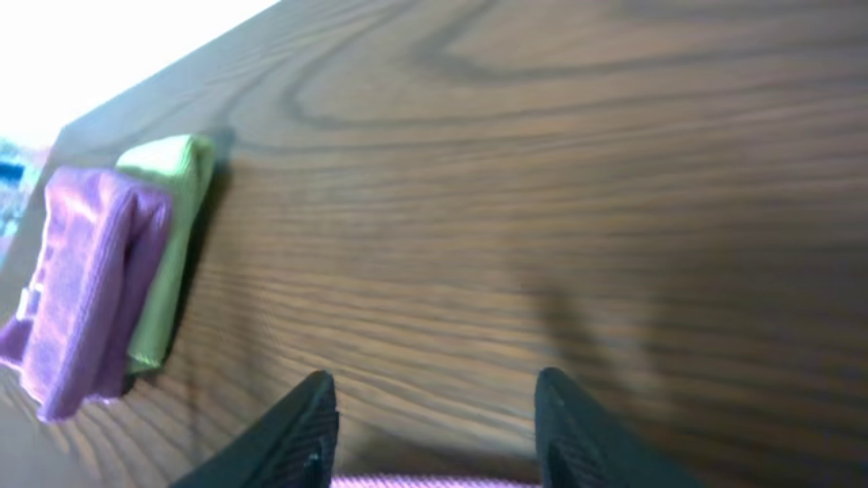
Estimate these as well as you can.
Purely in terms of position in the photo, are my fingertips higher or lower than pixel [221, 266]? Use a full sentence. In the photo, the fingertips appear lower than pixel [221, 266].
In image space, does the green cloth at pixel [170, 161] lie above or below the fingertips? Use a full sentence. In the photo, the green cloth at pixel [170, 161] is above the fingertips.
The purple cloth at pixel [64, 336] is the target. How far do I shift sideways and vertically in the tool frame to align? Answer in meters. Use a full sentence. To line the gripper up with the purple cloth at pixel [64, 336] in its own frame, it should move 0.212 m left and 0.083 m down.
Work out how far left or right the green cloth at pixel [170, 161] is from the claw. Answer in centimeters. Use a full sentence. Lining my fingers up with the green cloth at pixel [170, 161] takes a sideways move of 17.2 cm left.
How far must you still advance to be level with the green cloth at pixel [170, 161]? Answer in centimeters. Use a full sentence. In the pointing direction, the distance still to close between the jaws and the green cloth at pixel [170, 161] is 20.9 cm.
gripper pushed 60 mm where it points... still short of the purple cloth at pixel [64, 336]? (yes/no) yes
